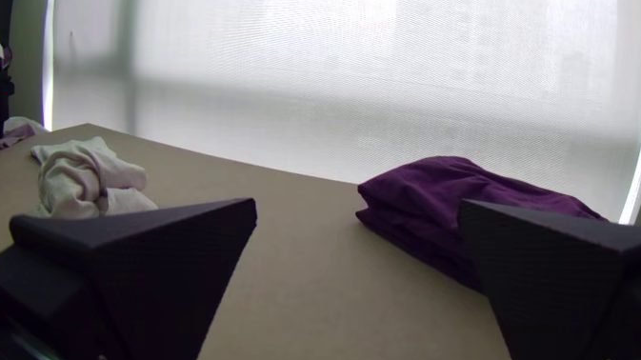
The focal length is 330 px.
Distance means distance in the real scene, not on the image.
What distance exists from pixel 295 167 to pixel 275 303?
433 mm

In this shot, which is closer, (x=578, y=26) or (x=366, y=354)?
(x=366, y=354)

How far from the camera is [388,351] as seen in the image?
0.769 feet

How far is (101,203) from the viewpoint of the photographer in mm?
323

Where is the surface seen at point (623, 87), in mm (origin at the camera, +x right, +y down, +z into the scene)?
(632, -165, 444)

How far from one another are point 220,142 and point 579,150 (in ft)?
2.596

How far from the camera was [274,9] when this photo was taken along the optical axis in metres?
0.600

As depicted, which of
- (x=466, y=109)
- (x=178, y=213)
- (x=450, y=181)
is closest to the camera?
(x=178, y=213)

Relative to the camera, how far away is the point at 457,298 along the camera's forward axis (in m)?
0.295

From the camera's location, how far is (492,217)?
0.081m

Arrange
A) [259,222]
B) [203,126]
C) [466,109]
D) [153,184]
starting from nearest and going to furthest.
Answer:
[259,222] < [153,184] < [466,109] < [203,126]

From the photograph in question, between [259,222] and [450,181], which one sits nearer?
[450,181]

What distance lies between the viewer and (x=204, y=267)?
81mm

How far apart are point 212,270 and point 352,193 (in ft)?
1.522

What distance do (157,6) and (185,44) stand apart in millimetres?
151

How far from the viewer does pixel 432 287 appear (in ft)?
1.030

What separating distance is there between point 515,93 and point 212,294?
2.045 ft

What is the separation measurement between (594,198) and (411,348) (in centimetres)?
61.3

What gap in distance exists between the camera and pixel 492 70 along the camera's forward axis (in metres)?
0.524

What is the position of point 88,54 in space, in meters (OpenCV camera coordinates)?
(-0.758, -0.349, 0.792)

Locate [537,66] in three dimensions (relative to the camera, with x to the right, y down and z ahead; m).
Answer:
(0.412, -0.205, 0.495)

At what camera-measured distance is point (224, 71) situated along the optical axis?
675mm

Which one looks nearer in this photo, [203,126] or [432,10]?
[432,10]
